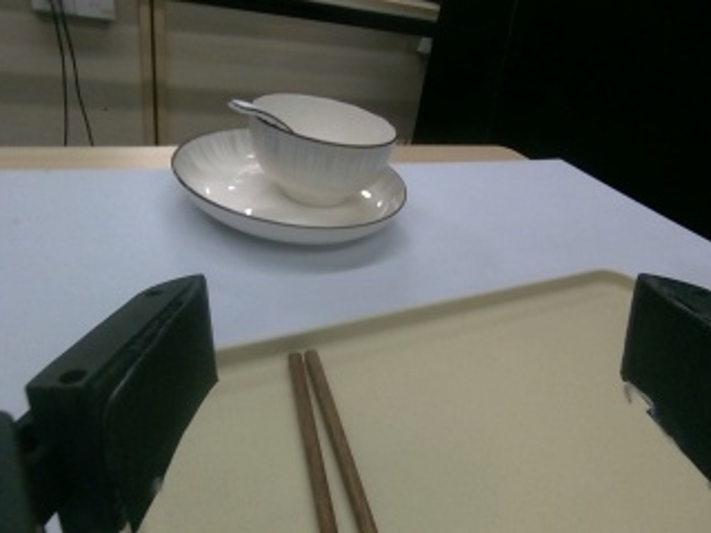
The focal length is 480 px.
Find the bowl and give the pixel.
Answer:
(323, 143)

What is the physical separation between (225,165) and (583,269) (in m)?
0.32

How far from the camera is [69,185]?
13.92 inches

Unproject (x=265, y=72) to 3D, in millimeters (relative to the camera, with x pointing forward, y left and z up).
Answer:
(1552, 288, 626)

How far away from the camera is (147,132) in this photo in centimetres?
147.6

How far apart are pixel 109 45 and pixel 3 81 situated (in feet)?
0.89

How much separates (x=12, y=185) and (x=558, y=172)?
0.58m

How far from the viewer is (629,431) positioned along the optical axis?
9.95 inches

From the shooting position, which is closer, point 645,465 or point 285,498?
point 285,498

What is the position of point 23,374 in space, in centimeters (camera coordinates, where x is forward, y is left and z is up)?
(21.3, 14.5, -4.7)

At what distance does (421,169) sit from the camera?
0.52 metres

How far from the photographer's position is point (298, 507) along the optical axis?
0.600 feet

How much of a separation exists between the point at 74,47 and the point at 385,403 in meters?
1.42

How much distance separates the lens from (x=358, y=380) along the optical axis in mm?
244

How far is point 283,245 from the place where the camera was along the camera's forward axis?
1.118 ft

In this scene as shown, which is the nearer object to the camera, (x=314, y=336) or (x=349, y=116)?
(x=314, y=336)

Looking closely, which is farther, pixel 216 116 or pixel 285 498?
pixel 216 116

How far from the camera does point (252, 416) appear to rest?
212 millimetres
